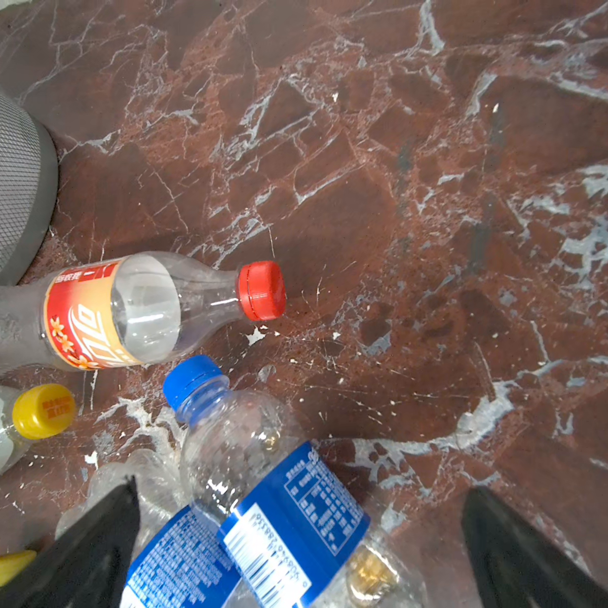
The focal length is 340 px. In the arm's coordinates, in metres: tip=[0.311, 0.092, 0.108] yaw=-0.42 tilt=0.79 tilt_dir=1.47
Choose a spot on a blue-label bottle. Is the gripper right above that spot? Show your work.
Blue-label bottle: at (284, 515)
Going straight down, the gripper lands at: (347, 455)
Gap right in the image ≈ -0.016 m
Gap up in the image ≈ -0.015 m
Image right, in the arm's axes = (cos(yaw), sin(yaw)) = (cos(-0.42), sin(-0.42)) = (0.913, -0.408)
Image up, in the arm's axes = (-sin(yaw), cos(yaw)) = (0.408, 0.913)
Move = gap right × image right + gap up × image up = -0.016 × (0.913, -0.408) + (-0.015) × (0.408, 0.913) = (-0.021, -0.007) m
New position = tip + move = (0.311, 0.092) + (-0.021, -0.007) = (0.290, 0.085) m
Distance to move = √((-0.021)² + (-0.007)²) = 0.022 m
Lined up (within 0.02 m)? 0.022 ≥ 0.02, so no
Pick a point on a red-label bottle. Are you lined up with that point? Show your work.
Red-label bottle: at (97, 315)
Going straight down, the gripper lands at: (347, 455)
Gap right in the image ≈ -0.119 m
Gap up in the image ≈ 0.068 m
Image right, in the arm's axes = (cos(yaw), sin(yaw)) = (cos(-0.42), sin(-0.42)) = (0.913, -0.408)
Image up, in the arm's axes = (-sin(yaw), cos(yaw)) = (0.408, 0.913)
Move = gap right × image right + gap up × image up = -0.119 × (0.913, -0.408) + 0.068 × (0.408, 0.913) = (-0.081, 0.111) m
New position = tip + move = (0.311, 0.092) + (-0.081, 0.111) = (0.230, 0.203) m
Distance to move = √((-0.081)² + 0.111²) = 0.137 m
Lined up (within 0.02 m)? 0.137 ≥ 0.02, so no
